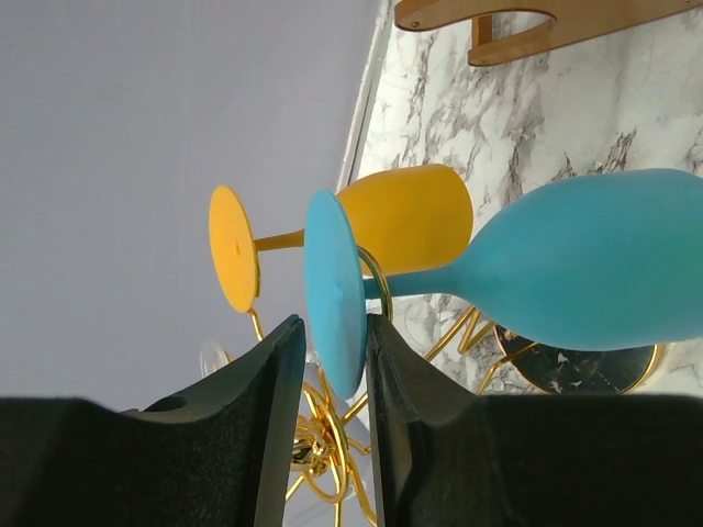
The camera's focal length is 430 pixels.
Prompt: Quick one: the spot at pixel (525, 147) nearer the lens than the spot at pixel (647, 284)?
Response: No.

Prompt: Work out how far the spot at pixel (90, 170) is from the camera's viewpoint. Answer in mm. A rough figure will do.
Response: 472

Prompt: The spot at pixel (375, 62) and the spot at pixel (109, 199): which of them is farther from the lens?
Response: spot at pixel (375, 62)

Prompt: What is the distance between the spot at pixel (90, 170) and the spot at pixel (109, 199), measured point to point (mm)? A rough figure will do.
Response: 39

